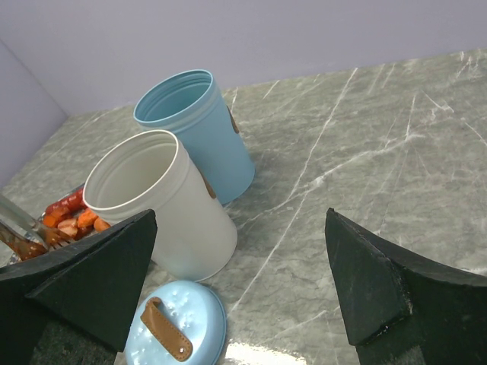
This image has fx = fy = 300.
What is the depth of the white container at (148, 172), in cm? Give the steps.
Physical span ~ 18.1 cm
Edges: (109, 152), (231, 255)
Span in pixels = sqrt((231 - 109)**2 + (255 - 152)**2) = 160 px
Depth = focal length * physical span / span in pixels = 300 * 18.1 / 160 = 33.9 cm
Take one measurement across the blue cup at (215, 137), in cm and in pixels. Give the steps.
Physical span ~ 17.9 cm
Edges: (159, 84), (254, 174)
Span in pixels = sqrt((254 - 159)**2 + (174 - 84)**2) = 131 px
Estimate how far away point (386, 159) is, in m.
0.386
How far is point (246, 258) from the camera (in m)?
0.359
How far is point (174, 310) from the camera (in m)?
0.313
